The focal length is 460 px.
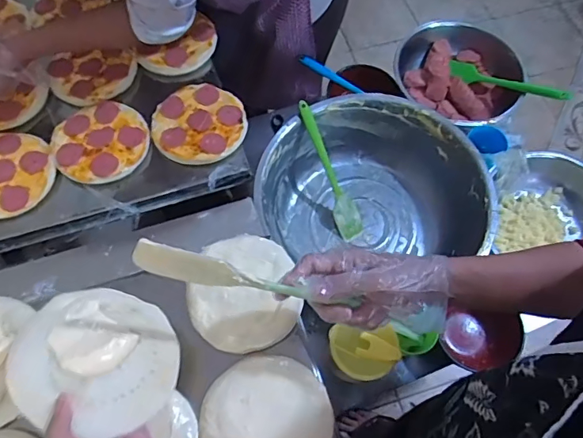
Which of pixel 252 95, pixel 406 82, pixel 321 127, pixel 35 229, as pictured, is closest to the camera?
pixel 35 229

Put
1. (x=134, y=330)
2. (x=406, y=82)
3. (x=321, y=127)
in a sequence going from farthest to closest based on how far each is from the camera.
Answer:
(x=406, y=82), (x=321, y=127), (x=134, y=330)

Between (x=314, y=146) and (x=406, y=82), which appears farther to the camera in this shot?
(x=406, y=82)

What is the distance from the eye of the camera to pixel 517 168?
2.580 ft

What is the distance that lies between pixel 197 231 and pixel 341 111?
0.358 metres

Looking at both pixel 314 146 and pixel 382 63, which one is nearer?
pixel 314 146

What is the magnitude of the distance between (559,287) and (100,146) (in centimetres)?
66.2

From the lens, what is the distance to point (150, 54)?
0.813m

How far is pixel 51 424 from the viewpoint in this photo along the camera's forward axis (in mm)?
399

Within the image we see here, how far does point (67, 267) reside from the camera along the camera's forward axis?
633 mm

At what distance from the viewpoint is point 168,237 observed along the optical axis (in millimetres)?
663

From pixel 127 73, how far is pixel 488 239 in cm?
67.4

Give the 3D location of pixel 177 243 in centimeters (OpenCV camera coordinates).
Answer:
(-16.3, 3.5, 66.2)

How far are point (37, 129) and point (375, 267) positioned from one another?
664mm

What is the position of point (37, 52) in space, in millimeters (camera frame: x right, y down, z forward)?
(-374, -245, 690)

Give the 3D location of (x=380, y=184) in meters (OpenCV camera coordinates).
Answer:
(0.178, -0.068, 0.923)

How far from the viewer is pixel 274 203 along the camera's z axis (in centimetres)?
85.2

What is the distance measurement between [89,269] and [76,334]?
0.191 m

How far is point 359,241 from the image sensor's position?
870 mm

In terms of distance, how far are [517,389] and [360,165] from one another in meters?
0.641

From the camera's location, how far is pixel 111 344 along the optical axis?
1.496ft

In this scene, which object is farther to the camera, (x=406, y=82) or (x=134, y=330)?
(x=406, y=82)

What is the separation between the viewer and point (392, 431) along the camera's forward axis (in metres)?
1.211
